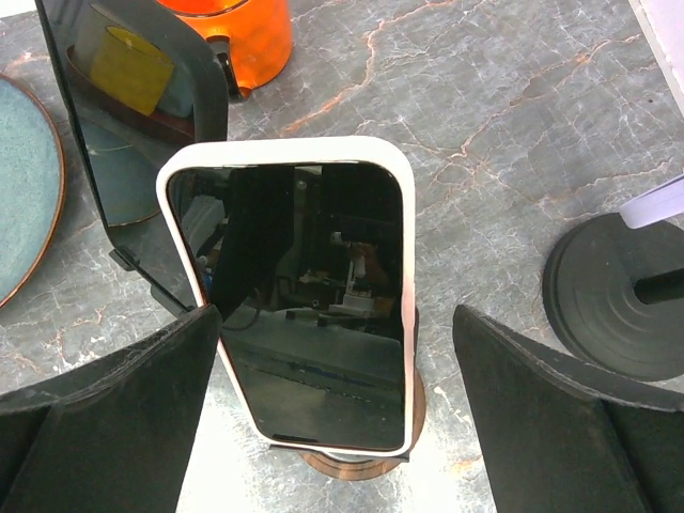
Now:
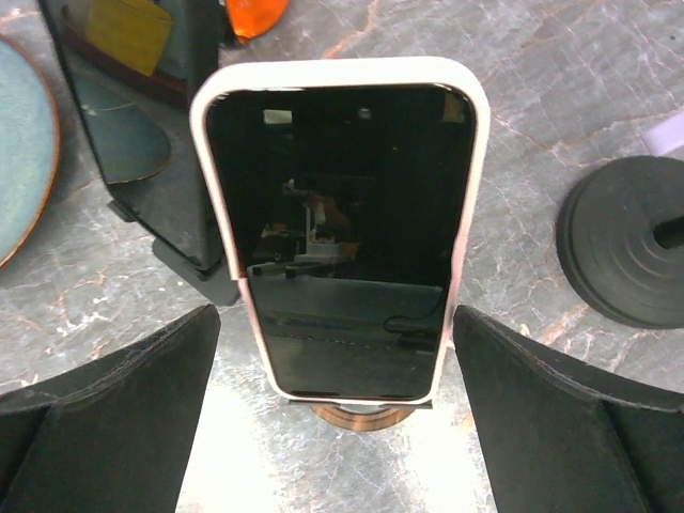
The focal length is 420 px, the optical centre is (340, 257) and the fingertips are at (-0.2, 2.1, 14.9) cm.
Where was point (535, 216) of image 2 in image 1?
[523, 267]
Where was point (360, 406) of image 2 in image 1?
[343, 454]
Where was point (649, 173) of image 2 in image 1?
[629, 230]
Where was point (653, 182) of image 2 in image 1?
[633, 239]
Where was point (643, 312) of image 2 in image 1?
[624, 364]
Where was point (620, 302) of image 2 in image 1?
[602, 354]
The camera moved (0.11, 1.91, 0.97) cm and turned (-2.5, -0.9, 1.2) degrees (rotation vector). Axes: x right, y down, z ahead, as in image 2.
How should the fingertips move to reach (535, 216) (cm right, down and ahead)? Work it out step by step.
In image 1: (523, 267)
Lens distortion: small
With the camera's turn undone = (523, 267) rotated by (2.5, 0.9, -1.2) degrees = (531, 245)
Parallax in y = 245 - 216 = 29 px
Pixels from centre = 245 - 257 = -12 px
Depth = (focal length × move down - pixels from centre × move ahead) / parallax = (420 × 1.91 - (-12) × 0.97) / 29 = (802.2 - (-11.64)) / 29 = 813.84 / 29 = 28.1 cm
Right of the camera ≈ 13.2 cm
Down from the camera ≈ -2.8 cm
Offset = (right, down, depth) - fingertips = (13.2, -2.8, 28.1) - (-0.2, 2.1, 14.9) = (13.4, -4.9, 13.2) cm
If I closed now, would that point be between the fingertips? no
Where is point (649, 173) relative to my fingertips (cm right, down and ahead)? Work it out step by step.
In image 1: (629, 230)
Lens distortion: small
With the camera's turn undone = (629, 230) rotated by (2.5, 0.9, -1.2) degrees = (639, 205)
Parallax in y = 205 - 173 = 32 px
Pixels from centre = 205 - 257 = -52 px
Depth = (focal length × move down - pixels from centre × move ahead) / parallax = (420 × 1.91 - (-52) × 0.97) / 32 = (802.2 - (-50.44)) / 32 = 852.64 / 32 = 26.6 cm
Right of the camera ≈ 19.9 cm
Down from the camera ≈ -5.4 cm
Offset = (right, down, depth) - fingertips = (19.9, -5.4, 26.6) - (-0.2, 2.1, 14.9) = (20.1, -7.5, 11.7) cm
If I closed now, would that point be between the fingertips? no
